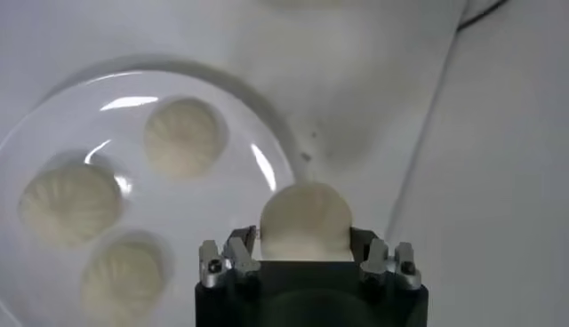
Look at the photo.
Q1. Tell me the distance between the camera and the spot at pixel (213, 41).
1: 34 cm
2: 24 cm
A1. 1

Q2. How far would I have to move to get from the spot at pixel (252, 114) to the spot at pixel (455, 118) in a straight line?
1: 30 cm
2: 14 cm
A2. 1

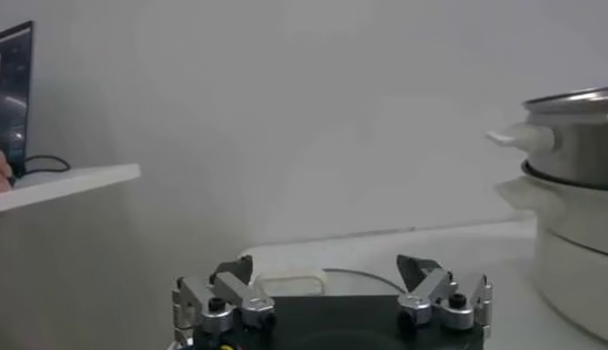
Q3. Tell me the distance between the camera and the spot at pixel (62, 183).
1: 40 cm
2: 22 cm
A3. 1

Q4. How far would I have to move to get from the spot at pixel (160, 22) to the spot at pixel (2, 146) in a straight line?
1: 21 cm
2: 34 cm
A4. 2

